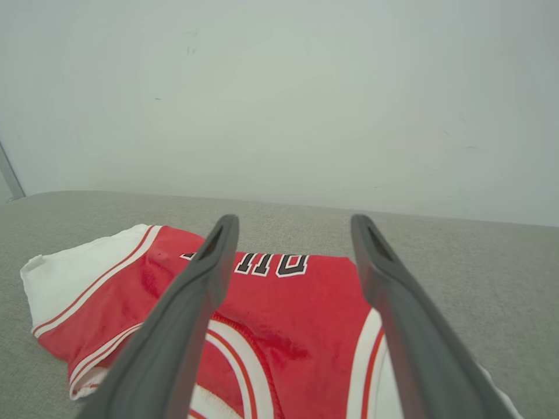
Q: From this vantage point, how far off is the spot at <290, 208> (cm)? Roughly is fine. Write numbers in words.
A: forty-seven centimetres
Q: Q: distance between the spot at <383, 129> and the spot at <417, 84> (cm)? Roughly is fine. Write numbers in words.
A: nine centimetres
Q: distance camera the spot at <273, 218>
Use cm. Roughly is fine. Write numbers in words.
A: forty-two centimetres
